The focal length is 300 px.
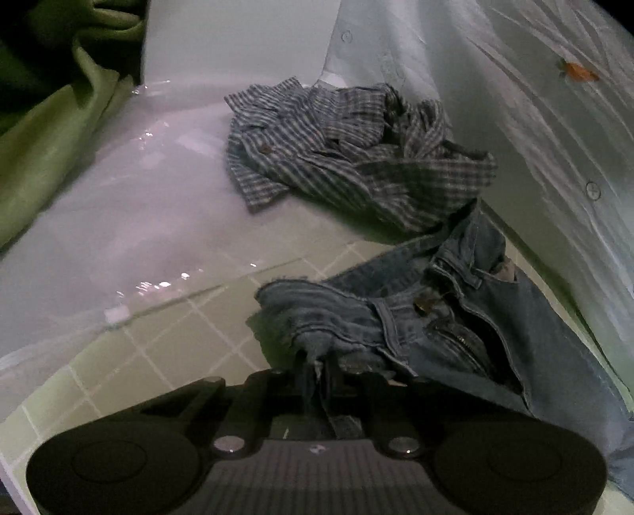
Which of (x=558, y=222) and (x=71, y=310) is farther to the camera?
(x=558, y=222)

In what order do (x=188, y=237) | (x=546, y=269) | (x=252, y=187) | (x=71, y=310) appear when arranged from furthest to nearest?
(x=546, y=269), (x=252, y=187), (x=188, y=237), (x=71, y=310)

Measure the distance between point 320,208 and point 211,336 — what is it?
16.5 cm

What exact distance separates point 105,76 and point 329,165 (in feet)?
0.878

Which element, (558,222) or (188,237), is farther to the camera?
(558,222)

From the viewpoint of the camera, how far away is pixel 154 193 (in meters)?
0.223

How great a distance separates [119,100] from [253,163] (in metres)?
0.196

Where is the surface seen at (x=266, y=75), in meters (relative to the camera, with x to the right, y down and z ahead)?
(-0.088, -0.360, 0.409)

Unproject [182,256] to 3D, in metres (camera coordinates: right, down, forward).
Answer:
(-0.100, -0.021, 0.200)

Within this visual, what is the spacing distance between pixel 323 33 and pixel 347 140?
34.8 centimetres

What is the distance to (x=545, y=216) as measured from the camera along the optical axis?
361 millimetres

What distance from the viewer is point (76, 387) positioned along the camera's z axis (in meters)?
0.121

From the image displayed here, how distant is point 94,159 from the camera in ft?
0.718

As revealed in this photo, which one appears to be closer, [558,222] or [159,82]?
[159,82]

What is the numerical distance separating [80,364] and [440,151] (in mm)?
402

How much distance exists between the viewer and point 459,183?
24.1cm

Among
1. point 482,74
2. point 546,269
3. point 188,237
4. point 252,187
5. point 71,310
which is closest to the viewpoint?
point 71,310

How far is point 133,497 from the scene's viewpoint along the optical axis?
0.035 metres

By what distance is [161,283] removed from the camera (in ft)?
0.596

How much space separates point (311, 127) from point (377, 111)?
0.407ft

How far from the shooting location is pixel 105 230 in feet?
0.608

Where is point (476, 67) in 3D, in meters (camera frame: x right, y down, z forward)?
(0.249, -0.341, 0.320)

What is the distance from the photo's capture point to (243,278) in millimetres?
209
